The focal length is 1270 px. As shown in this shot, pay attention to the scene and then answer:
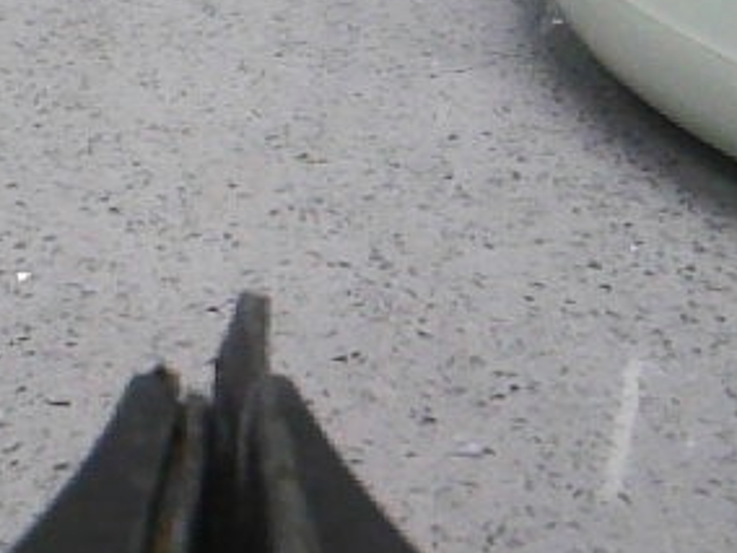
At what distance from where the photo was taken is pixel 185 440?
0.116m

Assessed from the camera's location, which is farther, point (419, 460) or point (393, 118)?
point (393, 118)

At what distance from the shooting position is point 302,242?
260 mm

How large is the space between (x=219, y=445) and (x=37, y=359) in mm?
101

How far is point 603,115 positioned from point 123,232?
13.9 cm

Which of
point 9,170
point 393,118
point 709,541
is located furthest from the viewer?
point 393,118

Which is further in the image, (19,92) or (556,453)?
(19,92)

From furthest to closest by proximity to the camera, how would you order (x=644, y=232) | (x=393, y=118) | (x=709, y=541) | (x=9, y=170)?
(x=393, y=118)
(x=644, y=232)
(x=9, y=170)
(x=709, y=541)

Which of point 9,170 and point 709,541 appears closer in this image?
point 709,541

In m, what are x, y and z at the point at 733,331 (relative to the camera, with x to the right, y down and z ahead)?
(0.070, 0.010, 0.260)

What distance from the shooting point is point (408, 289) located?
25.3 cm

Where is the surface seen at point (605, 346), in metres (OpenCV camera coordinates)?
(0.044, 0.013, 0.249)

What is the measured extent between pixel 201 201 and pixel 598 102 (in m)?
0.124

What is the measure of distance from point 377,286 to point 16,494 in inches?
3.47

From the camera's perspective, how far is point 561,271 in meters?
0.268

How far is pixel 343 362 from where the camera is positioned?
0.230m

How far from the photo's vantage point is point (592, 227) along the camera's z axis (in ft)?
0.933

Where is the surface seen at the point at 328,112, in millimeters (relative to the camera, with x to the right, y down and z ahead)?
(-10, -40, 310)

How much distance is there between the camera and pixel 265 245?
257mm

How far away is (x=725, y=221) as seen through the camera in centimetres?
29.6

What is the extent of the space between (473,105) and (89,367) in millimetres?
146

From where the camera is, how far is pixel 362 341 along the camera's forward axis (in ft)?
0.774

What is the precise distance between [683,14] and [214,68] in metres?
0.113
